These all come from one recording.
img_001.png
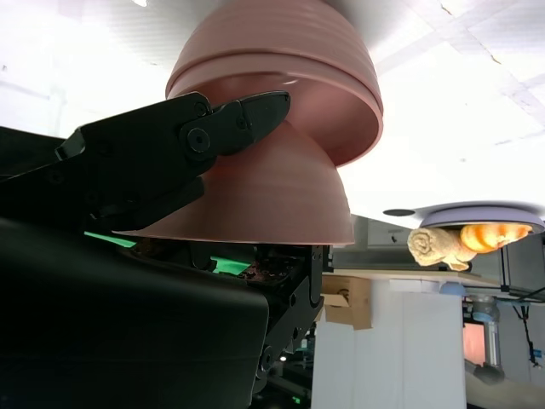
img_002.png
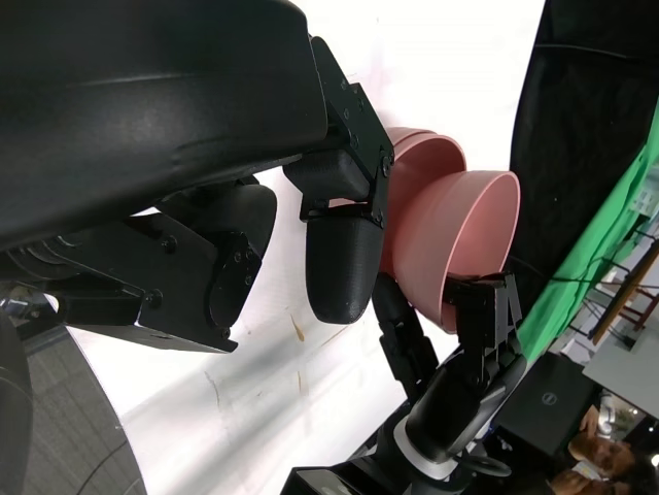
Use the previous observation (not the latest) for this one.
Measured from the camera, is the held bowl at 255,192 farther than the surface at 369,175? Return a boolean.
false
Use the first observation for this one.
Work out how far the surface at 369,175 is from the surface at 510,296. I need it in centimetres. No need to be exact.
The straight-line distance between the surface at 369,175 and the surface at 510,296 is 169 cm.
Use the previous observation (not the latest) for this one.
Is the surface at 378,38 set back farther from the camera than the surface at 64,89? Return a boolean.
false
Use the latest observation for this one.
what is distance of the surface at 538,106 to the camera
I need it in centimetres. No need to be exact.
The surface at 538,106 is at a depth of 81 cm.
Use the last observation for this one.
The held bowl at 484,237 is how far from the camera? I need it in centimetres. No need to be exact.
Relative to the camera, the held bowl at 484,237 sits at a depth of 34 cm.
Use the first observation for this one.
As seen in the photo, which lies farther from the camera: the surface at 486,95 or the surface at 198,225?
Between the surface at 486,95 and the surface at 198,225, the object deeper in the scene is the surface at 486,95.
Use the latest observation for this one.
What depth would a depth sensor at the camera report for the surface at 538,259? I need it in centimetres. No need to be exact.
Along the camera's viewing axis, the surface at 538,259 is 97 cm out.
